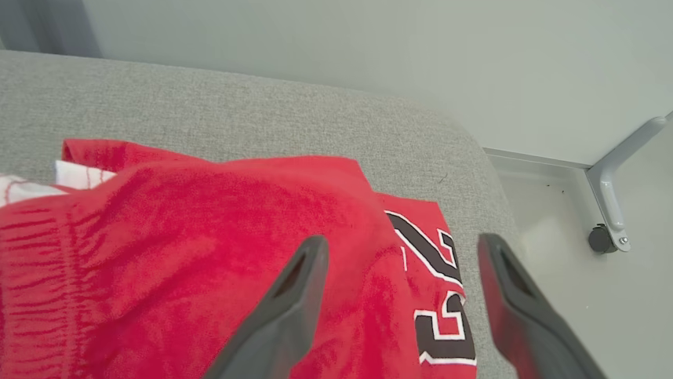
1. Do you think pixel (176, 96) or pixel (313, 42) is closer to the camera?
Pretty sure it's pixel (176, 96).
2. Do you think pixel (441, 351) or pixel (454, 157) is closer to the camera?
Pretty sure it's pixel (441, 351).
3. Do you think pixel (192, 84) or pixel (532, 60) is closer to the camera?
Pretty sure it's pixel (192, 84).
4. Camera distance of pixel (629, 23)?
Roughly 520 mm from the viewpoint.
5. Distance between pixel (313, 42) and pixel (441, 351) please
~482 mm
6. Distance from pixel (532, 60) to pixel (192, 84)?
They're about 512 mm apart.
